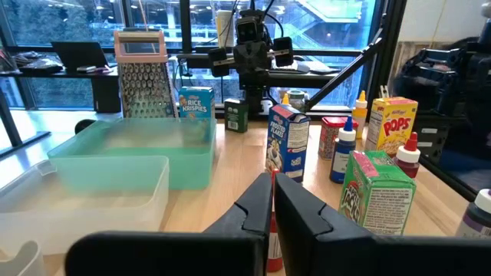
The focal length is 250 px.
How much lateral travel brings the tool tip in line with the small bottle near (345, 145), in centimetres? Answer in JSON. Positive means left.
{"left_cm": -15.2}
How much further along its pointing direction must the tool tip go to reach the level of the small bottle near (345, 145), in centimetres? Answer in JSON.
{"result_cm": 28.9}
